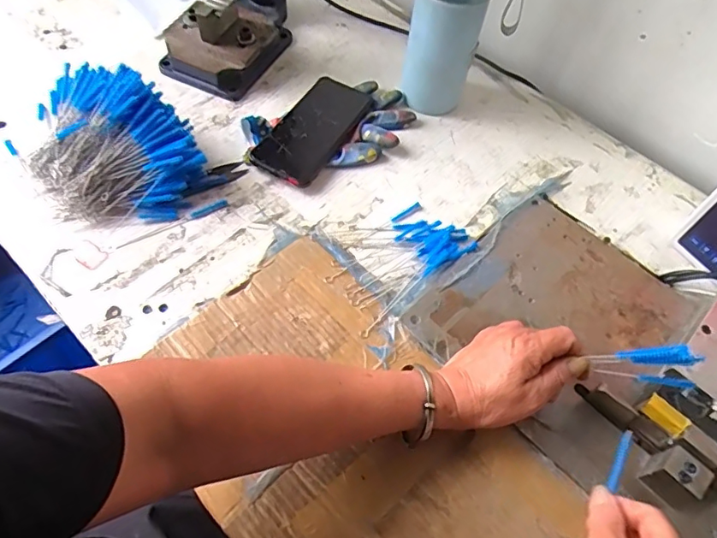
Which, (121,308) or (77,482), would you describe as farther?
(121,308)

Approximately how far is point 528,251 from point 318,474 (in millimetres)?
295

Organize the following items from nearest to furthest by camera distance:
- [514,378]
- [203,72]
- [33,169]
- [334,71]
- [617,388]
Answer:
[514,378] < [617,388] < [33,169] < [203,72] < [334,71]

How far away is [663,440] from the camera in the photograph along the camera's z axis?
16.92 inches

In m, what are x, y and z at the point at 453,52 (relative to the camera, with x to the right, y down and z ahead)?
(0.105, -0.241, 0.567)

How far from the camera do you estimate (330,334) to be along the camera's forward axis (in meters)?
0.481

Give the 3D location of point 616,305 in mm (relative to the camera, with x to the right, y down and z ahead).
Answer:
(252, 36, 503)

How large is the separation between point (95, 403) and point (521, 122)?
0.562m

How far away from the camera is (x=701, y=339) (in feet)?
1.461

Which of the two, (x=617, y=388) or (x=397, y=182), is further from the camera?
(x=397, y=182)

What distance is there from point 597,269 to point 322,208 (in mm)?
290

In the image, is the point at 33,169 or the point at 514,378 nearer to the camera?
the point at 514,378

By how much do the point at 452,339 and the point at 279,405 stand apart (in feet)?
0.638

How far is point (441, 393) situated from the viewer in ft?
1.313

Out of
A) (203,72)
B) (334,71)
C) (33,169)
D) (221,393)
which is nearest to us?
(221,393)

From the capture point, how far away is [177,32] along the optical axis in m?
0.624

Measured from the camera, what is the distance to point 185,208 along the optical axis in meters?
0.545

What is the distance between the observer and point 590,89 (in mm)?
676

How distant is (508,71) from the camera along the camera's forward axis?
0.702 meters

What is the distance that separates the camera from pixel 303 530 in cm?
39.9

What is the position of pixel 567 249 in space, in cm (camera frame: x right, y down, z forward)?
(21.7, -2.1, 53.3)

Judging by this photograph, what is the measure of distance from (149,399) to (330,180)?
0.339m

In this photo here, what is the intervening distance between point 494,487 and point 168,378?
273 millimetres
